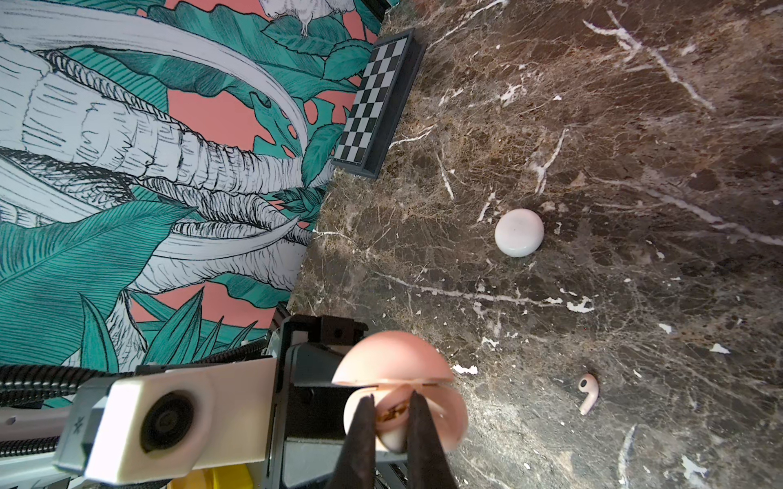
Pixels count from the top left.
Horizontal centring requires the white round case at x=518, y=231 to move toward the left.
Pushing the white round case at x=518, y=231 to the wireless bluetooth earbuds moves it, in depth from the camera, closer
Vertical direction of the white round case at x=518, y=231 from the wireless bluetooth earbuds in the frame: up
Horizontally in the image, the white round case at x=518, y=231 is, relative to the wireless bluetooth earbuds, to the right.
